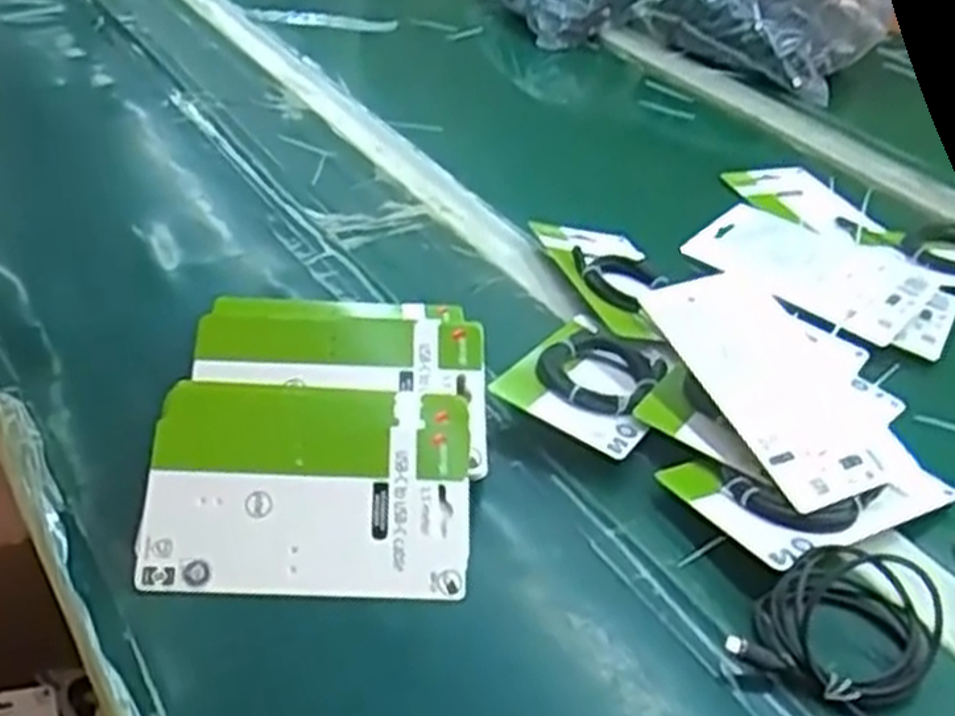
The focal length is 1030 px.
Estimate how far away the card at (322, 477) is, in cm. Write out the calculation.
Endpoints: (145, 490), (470, 500)
Actual size ≈ 19.0 cm
Size in pixels = √((470 − 145)² + (500 − 490)²) = 325 px
Distance from the camera = focal length × actual size ÷ size in pixels = 1030 × 19.0 ÷ 325 = 60.2 cm
